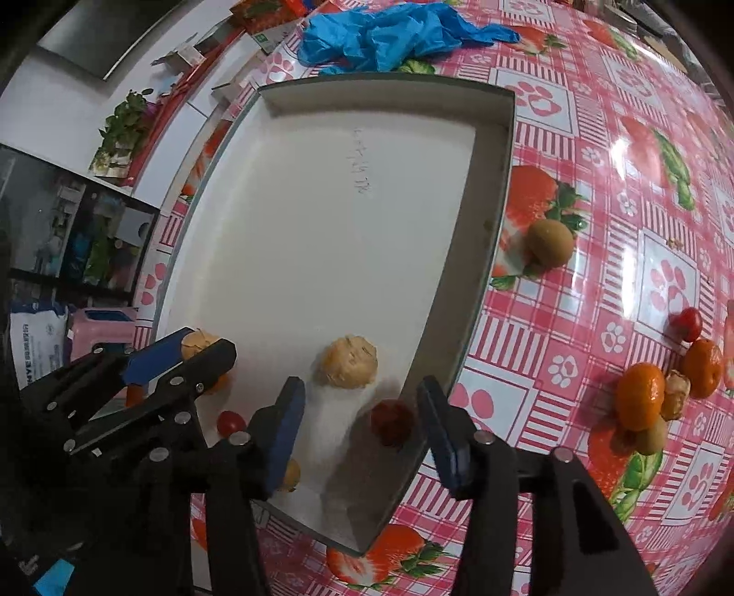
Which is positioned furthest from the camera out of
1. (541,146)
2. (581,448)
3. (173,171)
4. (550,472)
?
(173,171)

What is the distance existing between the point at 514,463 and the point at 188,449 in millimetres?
103

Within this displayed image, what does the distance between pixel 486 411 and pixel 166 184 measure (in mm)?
1544

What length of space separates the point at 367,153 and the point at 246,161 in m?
0.113

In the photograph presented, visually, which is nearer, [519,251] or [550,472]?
[550,472]

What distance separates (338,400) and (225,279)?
12.7 cm

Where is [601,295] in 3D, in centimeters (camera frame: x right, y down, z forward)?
(14.2, -1.1, 12.2)

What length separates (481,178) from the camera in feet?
0.489

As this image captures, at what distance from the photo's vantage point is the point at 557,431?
12.2 cm

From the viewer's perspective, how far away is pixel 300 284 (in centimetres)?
17.8

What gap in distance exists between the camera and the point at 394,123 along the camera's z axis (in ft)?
0.562

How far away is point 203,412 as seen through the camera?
0.196 m

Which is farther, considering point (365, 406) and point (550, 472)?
point (365, 406)

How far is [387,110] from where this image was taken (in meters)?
0.174

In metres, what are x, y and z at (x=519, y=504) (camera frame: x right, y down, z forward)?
(0.096, 0.115, 0.121)

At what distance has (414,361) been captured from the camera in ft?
0.497

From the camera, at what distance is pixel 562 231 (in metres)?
0.115

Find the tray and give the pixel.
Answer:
(502, 193)
